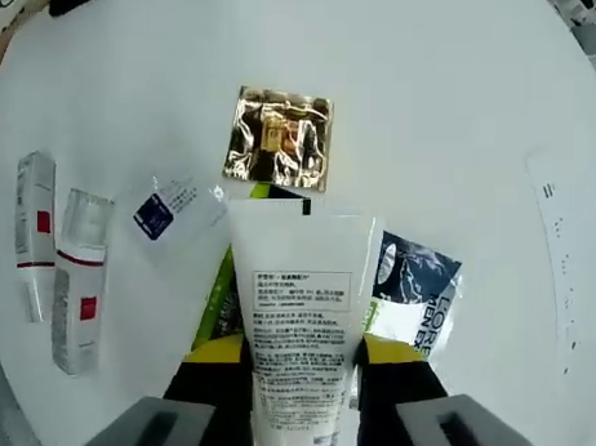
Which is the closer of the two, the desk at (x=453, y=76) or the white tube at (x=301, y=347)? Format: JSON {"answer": "white tube"}
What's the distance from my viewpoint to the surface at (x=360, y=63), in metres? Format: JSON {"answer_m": 0.181}
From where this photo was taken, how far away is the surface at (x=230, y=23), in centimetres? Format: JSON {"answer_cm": 17.7}
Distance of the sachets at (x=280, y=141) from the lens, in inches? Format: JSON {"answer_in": 6.6}
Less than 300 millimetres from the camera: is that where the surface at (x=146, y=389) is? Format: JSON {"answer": true}
